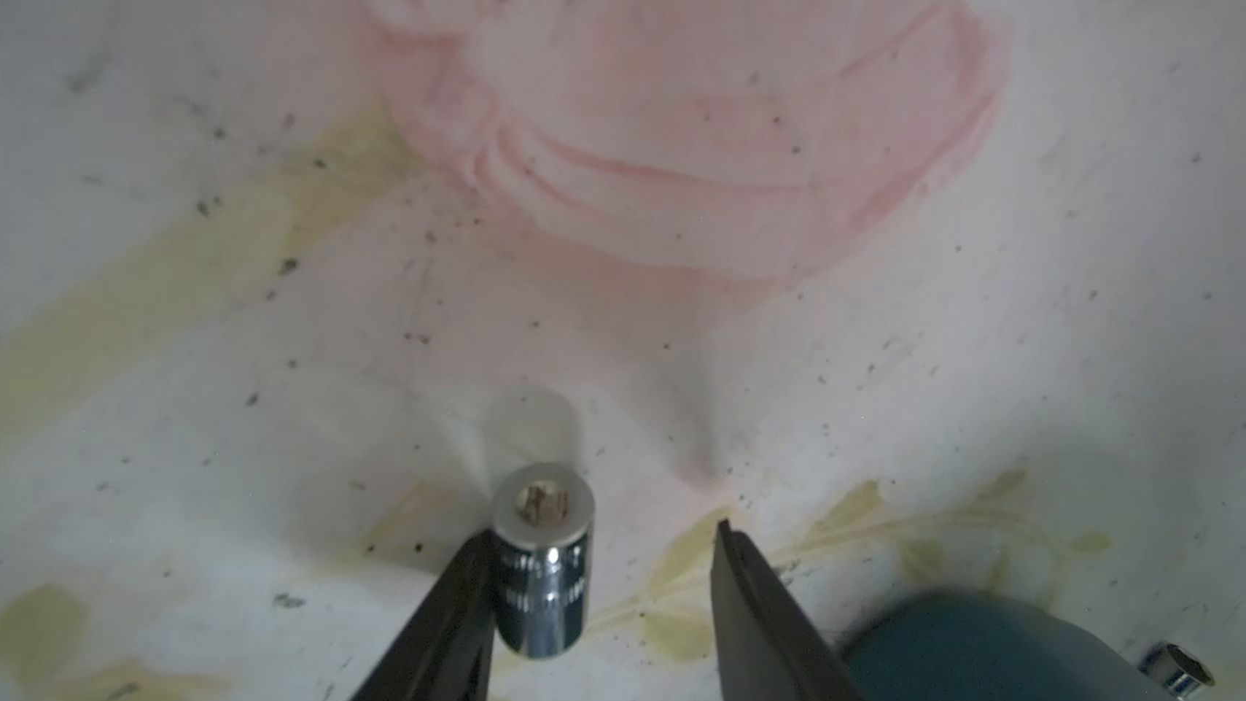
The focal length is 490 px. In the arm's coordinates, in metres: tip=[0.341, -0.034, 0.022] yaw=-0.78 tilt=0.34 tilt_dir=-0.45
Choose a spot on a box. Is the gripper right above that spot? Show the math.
Box: pixel (978, 664)
Spot straight below the gripper: (594, 529)
Gap right in the image ~ 0.099 m
Gap up in the image ~ -0.053 m
Image right, in the arm's axes = (cos(yaw), sin(yaw)) = (cos(-0.78), sin(-0.78)) = (0.711, -0.703)
Image up, in the arm's axes = (-sin(yaw), cos(yaw)) = (0.703, 0.711)
Move = gap right * image right + gap up * image up = 0.099 * (0.711, -0.703) + (-0.053) * (0.703, 0.711) = (0.033, -0.107) m
Goal = tip + move = (0.341, -0.034) + (0.033, -0.107) = (0.374, -0.141) m
Distance to move = sqrt(0.033**2 + (-0.107)**2) = 0.112 m
Lined up (within 0.02 m)? 0.112 >= 0.02, so no
